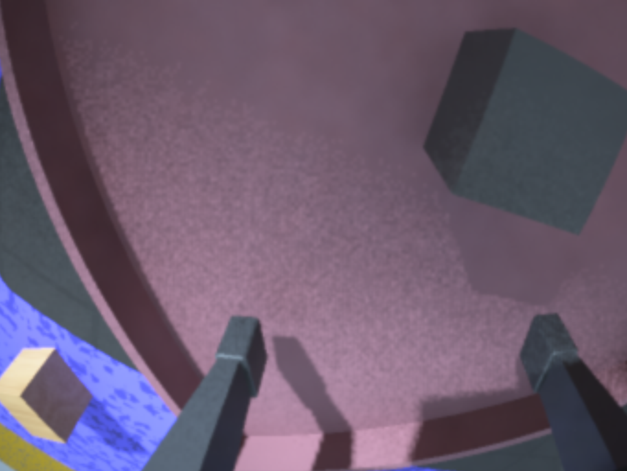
From where the camera is, is the block at (528, 127) the more distant one compared to the tray at (315, 72)? (Y/N)
N
Between the spot at pixel (282, 282) and the cube at (43, 394), how far is it? In inches, please. Round it.
about 5 inches
Find the distance between the spot at pixel (311, 251) and the tray at (315, 72). In inches, please. Round it.
about 2 inches
Which object, the cube at (43, 394) or the spot at pixel (208, 11), has more distance to the camera?
the cube at (43, 394)
What's the range from the camera to the spot at pixel (304, 190)? In inches, please. Round it.
about 4 inches
For the log: distance between the block at (528, 127) and the spot at pixel (370, 206)? In inches, please. Round it.
about 2 inches
